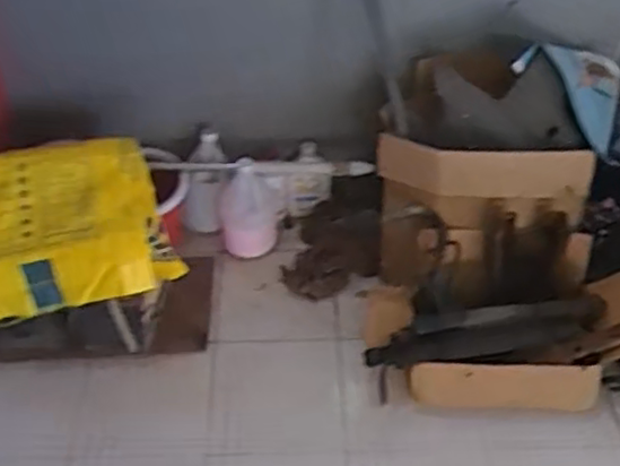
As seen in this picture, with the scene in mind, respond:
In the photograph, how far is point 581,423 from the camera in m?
1.73

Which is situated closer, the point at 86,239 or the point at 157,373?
the point at 86,239

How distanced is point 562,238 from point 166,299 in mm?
1011

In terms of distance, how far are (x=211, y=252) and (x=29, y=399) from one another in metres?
0.62

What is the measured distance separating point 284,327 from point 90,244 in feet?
1.79

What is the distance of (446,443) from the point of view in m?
1.67

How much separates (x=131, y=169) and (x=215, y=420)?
0.62 metres

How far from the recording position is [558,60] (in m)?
1.74

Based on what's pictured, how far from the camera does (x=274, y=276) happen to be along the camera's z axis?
2.11 m

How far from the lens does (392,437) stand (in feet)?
5.48

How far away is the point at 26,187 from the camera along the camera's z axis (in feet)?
5.77

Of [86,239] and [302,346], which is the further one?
[302,346]

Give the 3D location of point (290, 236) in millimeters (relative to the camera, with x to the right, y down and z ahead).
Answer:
(-55, 11, 2167)

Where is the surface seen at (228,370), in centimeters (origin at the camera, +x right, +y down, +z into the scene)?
(-20.0, 33.7, 186.6)

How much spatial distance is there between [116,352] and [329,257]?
0.62 meters

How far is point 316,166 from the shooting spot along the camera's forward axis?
2.11m

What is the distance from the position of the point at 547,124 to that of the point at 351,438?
0.83 meters

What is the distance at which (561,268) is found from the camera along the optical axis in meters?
1.81

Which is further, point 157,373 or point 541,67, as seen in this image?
point 157,373

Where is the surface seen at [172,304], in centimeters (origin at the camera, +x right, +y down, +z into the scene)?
(-36.8, 19.2, 202.5)

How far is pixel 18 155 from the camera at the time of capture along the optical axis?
1.80 metres
